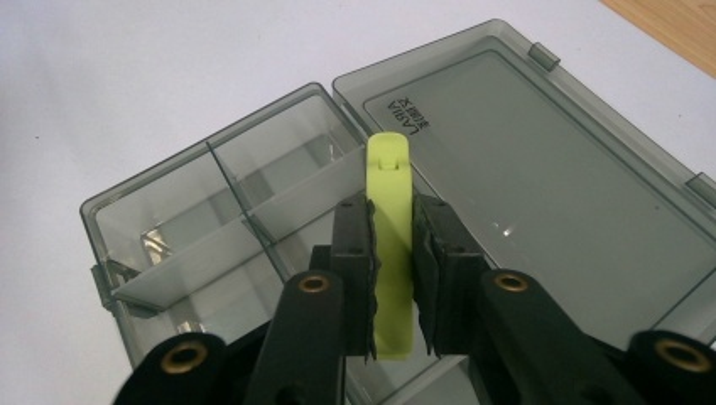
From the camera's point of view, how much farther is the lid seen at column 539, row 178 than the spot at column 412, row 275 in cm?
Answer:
10.9 cm farther.
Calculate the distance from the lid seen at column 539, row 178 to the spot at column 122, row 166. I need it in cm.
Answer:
24.8 cm
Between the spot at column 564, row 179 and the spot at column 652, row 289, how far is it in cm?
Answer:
Straight line: 6.6 cm.
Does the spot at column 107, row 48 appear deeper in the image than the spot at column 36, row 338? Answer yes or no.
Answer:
yes
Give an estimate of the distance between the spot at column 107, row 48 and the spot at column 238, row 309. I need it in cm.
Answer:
Close to 22.7 cm.
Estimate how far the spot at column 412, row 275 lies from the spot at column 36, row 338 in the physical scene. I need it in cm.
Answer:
Around 20.6 cm, point to point.
